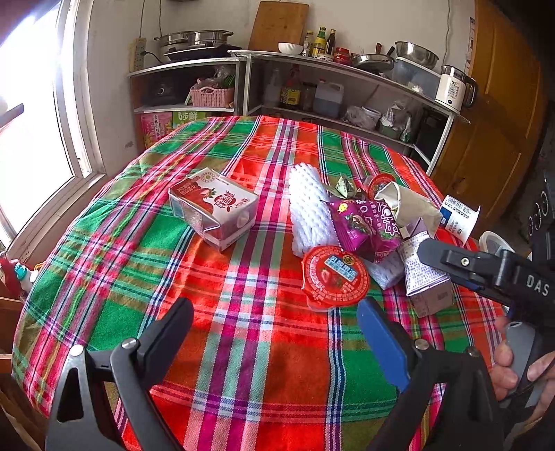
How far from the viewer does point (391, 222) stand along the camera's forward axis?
0.488 feet

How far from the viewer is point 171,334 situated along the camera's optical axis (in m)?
0.080

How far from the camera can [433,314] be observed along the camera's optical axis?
0.154 meters

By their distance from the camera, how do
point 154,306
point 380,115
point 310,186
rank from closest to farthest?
point 154,306
point 310,186
point 380,115

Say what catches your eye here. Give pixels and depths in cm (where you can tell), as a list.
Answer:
- red strawberry milk carton (213, 208): 16.6 cm
- table (104, 277): 14.1 cm
- red jelly cup (333, 277): 12.7 cm
- white foam fruit net (308, 211)

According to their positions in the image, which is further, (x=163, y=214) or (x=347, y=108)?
(x=347, y=108)

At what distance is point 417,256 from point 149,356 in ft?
0.577

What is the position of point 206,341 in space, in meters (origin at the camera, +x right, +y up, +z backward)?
(-0.045, -0.068, -0.125)

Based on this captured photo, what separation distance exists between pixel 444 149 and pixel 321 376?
1354 mm

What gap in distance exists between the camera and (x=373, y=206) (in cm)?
15.8

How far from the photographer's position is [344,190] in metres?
0.191

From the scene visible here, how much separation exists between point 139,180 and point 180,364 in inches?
9.33

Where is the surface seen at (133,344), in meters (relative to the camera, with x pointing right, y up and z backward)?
(-0.055, -0.042, -0.063)

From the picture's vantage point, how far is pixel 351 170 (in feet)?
1.064

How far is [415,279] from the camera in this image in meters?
0.129

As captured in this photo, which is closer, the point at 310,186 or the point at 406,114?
the point at 310,186

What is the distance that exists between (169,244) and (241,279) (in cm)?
7.5

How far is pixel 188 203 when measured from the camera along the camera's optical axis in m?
0.168
